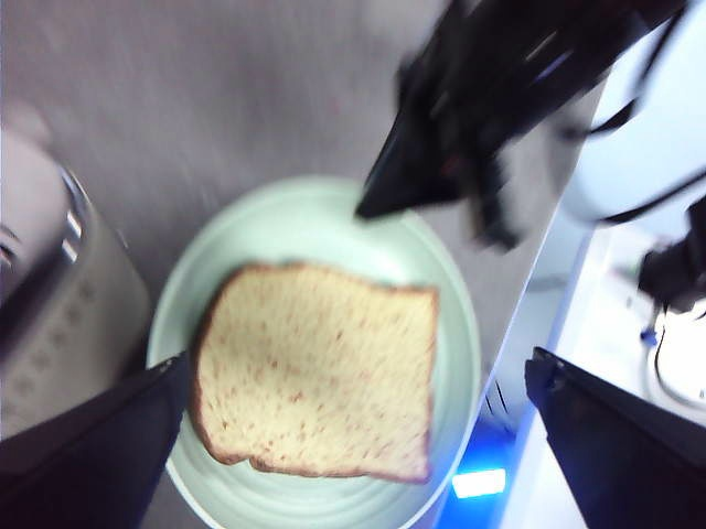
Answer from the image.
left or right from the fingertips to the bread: left
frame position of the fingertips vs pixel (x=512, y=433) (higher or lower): higher
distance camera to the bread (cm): 28
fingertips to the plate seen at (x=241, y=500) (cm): 8
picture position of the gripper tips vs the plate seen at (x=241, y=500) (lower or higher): higher
